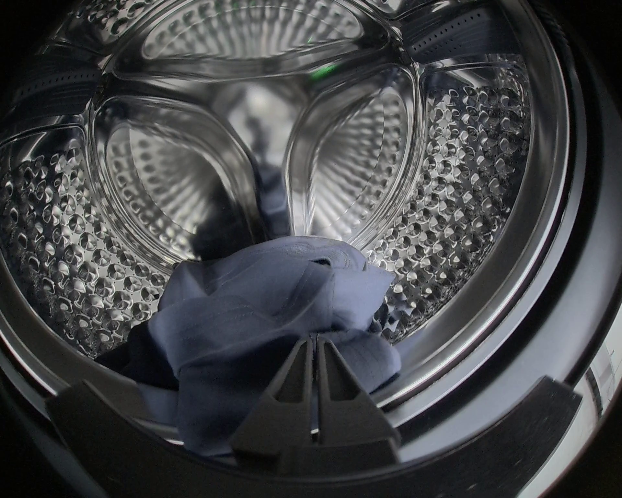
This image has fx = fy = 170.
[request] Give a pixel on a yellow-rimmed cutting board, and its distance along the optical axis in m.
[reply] No yellow-rimmed cutting board in view, so I can't say.
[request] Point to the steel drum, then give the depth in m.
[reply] (454,161), 0.172 m
